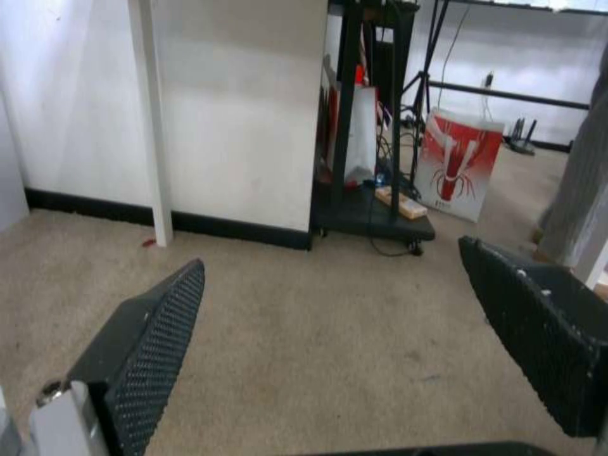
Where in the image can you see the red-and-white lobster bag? (x=459, y=164)
